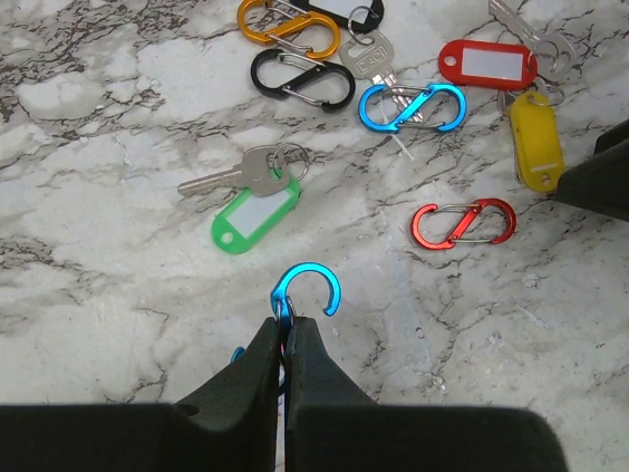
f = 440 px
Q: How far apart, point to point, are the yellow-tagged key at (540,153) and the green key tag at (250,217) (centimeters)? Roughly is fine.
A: around 14 cm
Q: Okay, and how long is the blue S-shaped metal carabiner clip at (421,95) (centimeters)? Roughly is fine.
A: around 5 cm
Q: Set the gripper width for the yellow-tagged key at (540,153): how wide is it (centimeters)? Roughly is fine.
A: around 2 cm
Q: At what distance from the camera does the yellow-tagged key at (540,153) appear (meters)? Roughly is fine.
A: around 0.21 m
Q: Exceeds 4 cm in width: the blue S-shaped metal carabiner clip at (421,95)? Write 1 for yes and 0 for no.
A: 0
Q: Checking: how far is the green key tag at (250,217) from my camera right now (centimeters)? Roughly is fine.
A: around 21 cm
